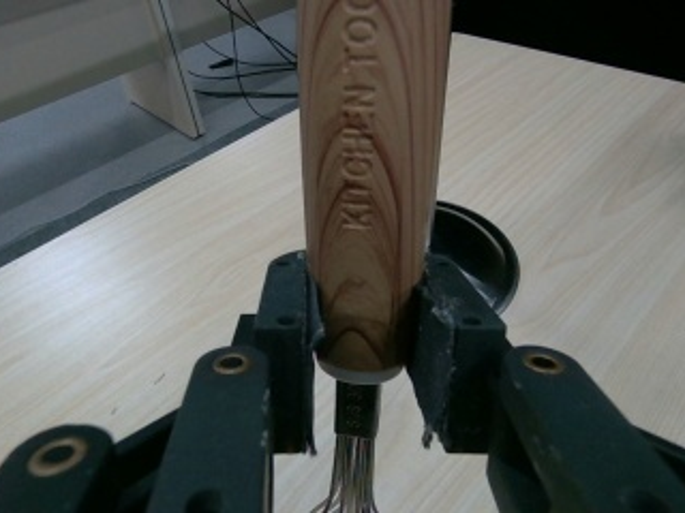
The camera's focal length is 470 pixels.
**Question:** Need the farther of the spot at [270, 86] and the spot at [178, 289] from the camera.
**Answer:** spot at [270, 86]

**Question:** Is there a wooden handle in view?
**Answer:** yes

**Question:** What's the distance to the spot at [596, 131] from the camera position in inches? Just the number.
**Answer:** 19.0

